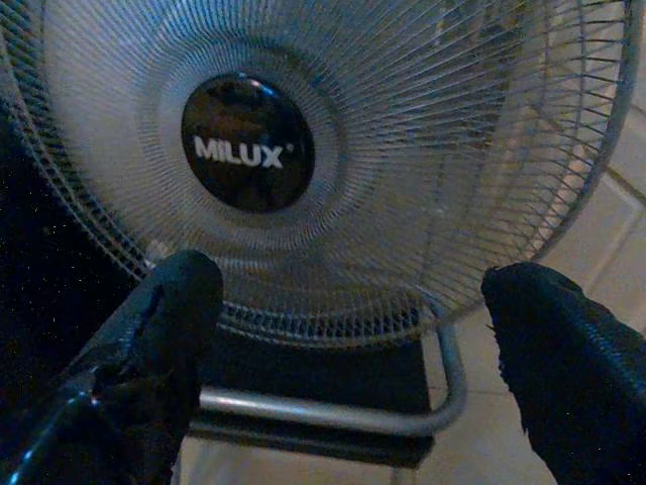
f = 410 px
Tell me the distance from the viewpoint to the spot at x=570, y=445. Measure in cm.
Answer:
7 cm
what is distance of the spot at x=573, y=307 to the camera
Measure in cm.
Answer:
7 cm
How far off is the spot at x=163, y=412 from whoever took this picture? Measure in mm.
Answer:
66 mm
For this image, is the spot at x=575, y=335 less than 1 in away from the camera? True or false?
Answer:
false
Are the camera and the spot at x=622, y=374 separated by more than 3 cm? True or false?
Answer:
true
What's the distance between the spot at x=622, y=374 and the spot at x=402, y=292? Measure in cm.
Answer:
23 cm
